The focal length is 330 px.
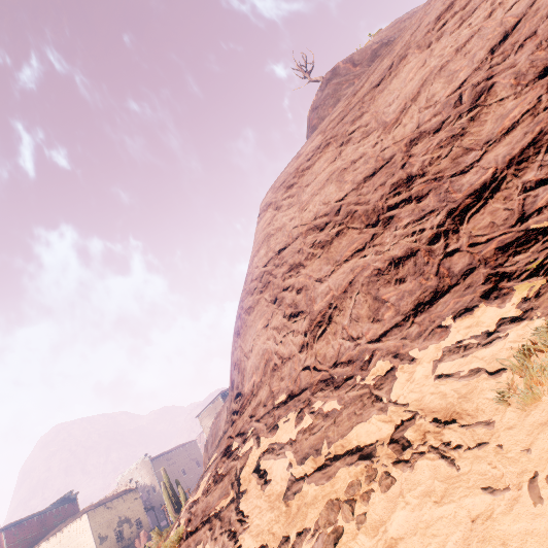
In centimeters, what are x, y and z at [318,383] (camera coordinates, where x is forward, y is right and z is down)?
(515, 69, 171)

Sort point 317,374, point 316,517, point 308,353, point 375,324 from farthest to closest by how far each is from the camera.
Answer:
point 308,353
point 317,374
point 375,324
point 316,517

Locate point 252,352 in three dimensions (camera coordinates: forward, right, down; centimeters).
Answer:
(815, -53, 196)

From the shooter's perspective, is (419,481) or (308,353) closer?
(419,481)

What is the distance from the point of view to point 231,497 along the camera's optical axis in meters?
4.64

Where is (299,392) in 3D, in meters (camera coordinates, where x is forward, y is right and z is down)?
(5.47, 0.41, 1.97)

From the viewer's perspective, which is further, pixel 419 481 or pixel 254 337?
pixel 254 337

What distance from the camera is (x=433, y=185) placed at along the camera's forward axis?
5.47m

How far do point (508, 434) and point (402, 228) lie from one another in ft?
13.4

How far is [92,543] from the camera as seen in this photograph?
41.0 metres

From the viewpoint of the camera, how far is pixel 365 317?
5104mm

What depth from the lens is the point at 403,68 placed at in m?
9.04

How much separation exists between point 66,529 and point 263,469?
185ft

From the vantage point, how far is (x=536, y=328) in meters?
2.32

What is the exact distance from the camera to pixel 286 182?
41.0 feet

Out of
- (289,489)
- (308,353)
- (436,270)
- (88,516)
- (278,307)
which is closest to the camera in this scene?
(289,489)

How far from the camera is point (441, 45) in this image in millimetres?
7753

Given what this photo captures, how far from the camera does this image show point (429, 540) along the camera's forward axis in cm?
173

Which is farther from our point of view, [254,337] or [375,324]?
[254,337]

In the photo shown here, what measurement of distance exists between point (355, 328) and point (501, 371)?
111 inches

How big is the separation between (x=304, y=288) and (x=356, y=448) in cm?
427

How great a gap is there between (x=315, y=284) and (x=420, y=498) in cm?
497

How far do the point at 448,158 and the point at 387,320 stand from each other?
303 centimetres
